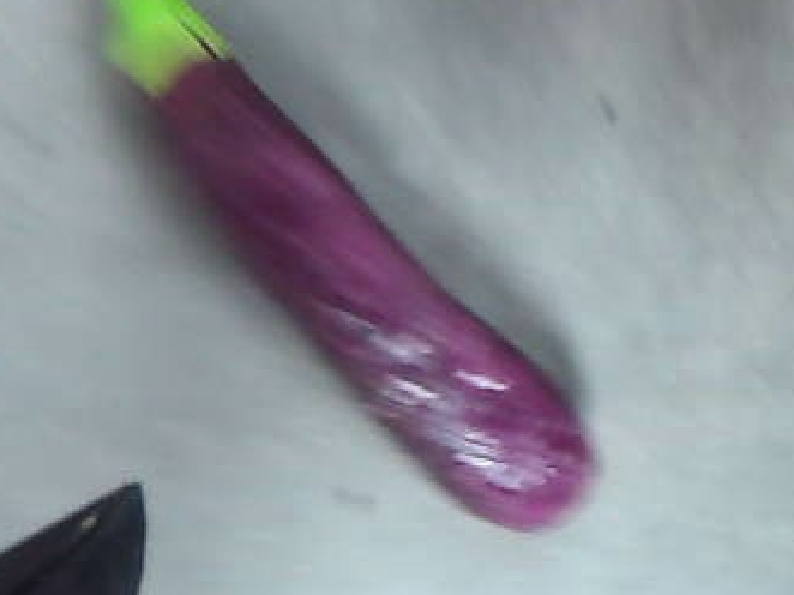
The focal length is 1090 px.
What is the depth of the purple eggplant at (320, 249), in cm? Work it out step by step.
Real size: about 15.5 cm
Edge pixels: (113, 33), (568, 508)
Size in the image = sqrt((568 - 113)^2 + (508 - 33)^2) = 658 px
Depth = focal length * real size / size in the image = 1090 * 15.5 / 658 = 25.7 cm
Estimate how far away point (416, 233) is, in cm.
28.4
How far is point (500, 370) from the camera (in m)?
0.25
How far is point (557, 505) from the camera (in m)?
0.26
